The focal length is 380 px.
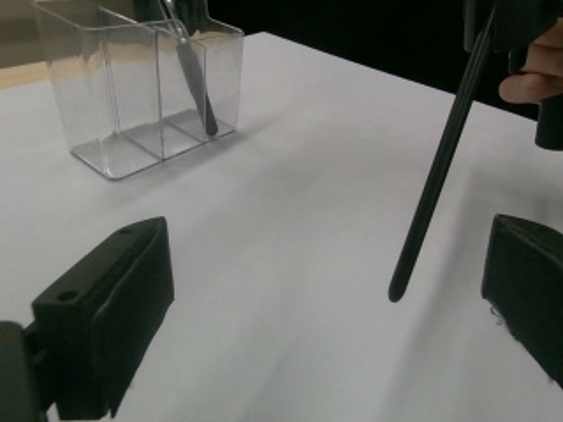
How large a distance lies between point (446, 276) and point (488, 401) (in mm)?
78

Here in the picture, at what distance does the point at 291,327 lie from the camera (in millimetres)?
193

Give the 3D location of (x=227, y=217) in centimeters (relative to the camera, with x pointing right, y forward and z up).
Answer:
(-3.5, 25.2, -0.4)

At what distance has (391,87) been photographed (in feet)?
1.61

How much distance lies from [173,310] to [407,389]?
0.12 meters

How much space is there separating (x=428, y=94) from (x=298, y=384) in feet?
1.42

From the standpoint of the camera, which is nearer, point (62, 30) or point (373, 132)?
point (62, 30)

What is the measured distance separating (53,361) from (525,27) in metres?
0.15

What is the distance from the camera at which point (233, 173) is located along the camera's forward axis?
0.29 metres

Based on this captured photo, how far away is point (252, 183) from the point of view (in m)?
0.28

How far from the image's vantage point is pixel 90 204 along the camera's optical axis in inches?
9.63

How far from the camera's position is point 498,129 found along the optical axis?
432 mm

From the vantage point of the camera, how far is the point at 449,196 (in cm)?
30.8

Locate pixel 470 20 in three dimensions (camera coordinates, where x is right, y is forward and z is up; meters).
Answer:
(0.063, 0.125, 0.064)

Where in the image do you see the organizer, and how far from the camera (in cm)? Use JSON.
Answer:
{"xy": [138, 97], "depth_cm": 24.6}

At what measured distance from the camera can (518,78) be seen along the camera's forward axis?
21.4cm

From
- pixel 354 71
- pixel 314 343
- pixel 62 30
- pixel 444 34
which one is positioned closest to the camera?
pixel 314 343

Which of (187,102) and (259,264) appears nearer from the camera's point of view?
(259,264)
